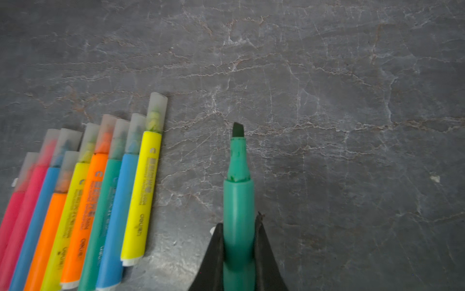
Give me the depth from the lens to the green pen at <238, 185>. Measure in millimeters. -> 74
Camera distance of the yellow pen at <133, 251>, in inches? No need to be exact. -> 5
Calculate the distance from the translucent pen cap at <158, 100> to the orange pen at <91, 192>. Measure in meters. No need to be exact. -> 0.09
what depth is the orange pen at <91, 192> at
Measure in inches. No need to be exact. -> 6
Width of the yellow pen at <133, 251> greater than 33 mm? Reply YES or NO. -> NO.
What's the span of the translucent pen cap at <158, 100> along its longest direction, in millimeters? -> 34
